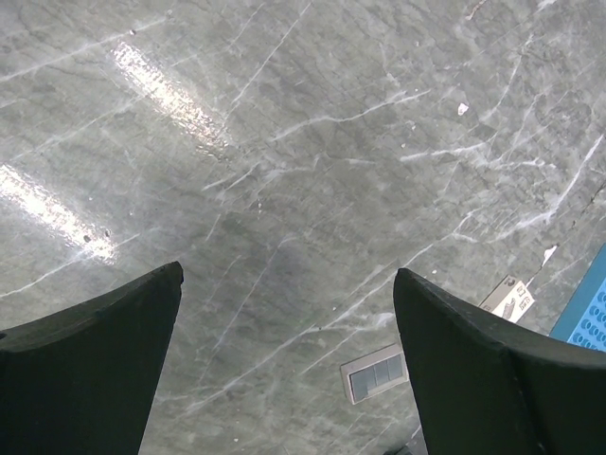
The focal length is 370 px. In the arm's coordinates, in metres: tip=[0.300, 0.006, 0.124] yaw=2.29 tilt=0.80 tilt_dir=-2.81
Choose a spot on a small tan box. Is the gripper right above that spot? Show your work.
Small tan box: pixel (509, 300)
Where the gripper would land: (234, 232)
Gap right in the image: about 0.244 m
Gap up in the image: about -0.072 m
Image right, in the arm's axes = (cos(yaw), sin(yaw)) = (cos(2.29), sin(2.29)) = (-0.659, 0.752)
Image up, in the arm's axes = (-sin(yaw), cos(yaw)) = (-0.752, -0.659)
Move = gap right * image right + gap up * image up = 0.244 * (-0.659, 0.752) + (-0.072) * (-0.752, -0.659) = (-0.107, 0.231) m
New position = tip + move = (0.300, 0.006) + (-0.107, 0.231) = (0.193, 0.237) m
Length of the move = sqrt((-0.107)^2 + 0.231^2) = 0.255 m
Lined up (within 0.02 m)? 0.255 >= 0.02, so no
